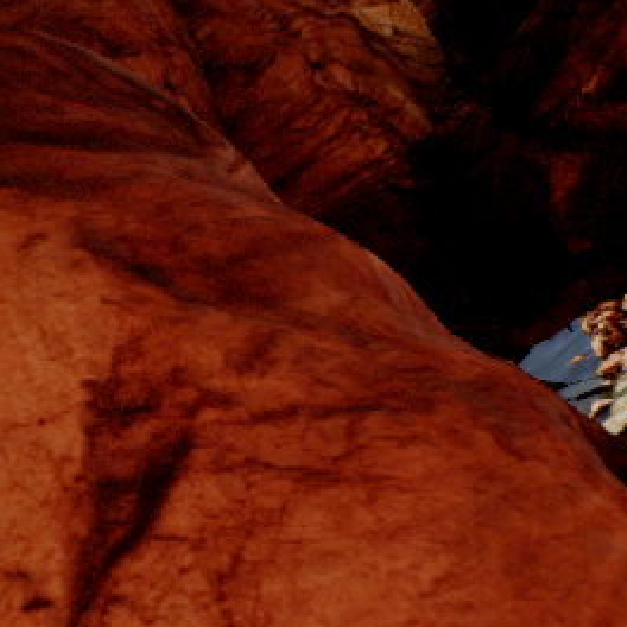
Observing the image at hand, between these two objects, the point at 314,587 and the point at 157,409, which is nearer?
the point at 314,587

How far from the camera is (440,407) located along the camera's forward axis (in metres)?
8.56

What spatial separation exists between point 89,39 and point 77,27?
432 millimetres

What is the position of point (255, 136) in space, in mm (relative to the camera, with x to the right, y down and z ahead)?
(-1845, -5024, 22430)

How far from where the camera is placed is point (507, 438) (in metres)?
8.60

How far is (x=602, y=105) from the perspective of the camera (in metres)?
18.8

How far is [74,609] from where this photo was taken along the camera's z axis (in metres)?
5.97

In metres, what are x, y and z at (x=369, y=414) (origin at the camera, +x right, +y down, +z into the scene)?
(0.52, 1.08, 8.25)

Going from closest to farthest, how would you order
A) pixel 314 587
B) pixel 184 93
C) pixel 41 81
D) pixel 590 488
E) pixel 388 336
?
pixel 314 587 → pixel 590 488 → pixel 388 336 → pixel 41 81 → pixel 184 93

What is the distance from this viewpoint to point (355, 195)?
882 inches

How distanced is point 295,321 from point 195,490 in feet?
9.00

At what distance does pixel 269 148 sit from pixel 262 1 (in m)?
4.82

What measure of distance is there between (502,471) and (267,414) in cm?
245

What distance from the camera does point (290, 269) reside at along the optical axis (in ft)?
31.6

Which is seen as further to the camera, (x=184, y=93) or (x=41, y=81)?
(x=184, y=93)

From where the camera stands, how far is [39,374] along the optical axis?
289 inches

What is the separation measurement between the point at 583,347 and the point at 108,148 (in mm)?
64408

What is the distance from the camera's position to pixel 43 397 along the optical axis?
724cm

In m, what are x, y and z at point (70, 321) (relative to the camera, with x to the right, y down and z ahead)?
(-2.55, 0.09, 7.61)

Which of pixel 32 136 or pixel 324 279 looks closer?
pixel 324 279

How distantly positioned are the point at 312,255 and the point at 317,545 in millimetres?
4124

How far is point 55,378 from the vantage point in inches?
289

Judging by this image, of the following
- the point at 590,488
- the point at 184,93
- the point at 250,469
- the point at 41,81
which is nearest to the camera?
the point at 250,469
